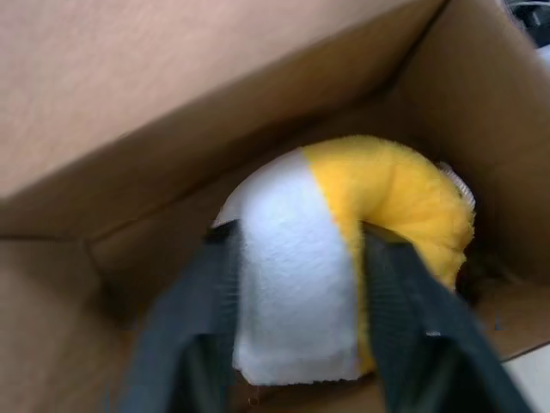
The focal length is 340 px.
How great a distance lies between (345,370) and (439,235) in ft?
0.158

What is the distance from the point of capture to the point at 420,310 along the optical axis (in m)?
0.064

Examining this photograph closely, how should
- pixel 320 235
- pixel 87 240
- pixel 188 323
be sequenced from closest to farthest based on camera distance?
pixel 188 323
pixel 320 235
pixel 87 240

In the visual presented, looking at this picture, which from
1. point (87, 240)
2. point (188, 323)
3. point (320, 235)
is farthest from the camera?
point (87, 240)

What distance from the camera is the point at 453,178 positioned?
0.375 feet

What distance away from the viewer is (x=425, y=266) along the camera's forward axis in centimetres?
7.3

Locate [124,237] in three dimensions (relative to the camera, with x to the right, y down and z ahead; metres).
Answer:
(-0.061, 0.012, 0.137)

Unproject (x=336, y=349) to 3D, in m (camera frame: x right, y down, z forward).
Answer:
(0.017, 0.039, 0.093)

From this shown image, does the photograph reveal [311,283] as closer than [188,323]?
No

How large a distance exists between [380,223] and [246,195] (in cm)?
4.0

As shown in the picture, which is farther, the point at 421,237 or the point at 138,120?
the point at 421,237

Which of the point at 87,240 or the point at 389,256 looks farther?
the point at 87,240

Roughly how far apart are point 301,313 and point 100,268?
0.089m

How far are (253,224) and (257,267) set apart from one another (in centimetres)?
1.1

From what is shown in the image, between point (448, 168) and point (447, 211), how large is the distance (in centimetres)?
2.3

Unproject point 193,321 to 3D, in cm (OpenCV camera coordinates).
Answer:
(-1.5, 2.2, 6.4)

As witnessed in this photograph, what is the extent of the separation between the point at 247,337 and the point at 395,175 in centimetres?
6.4

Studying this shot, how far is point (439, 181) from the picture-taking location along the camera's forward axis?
0.107m

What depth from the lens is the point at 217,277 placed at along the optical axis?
0.234 feet

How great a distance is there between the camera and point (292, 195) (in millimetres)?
92

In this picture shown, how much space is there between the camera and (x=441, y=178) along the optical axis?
10.8 centimetres

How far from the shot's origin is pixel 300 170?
9.6 centimetres

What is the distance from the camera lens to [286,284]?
9.0 cm
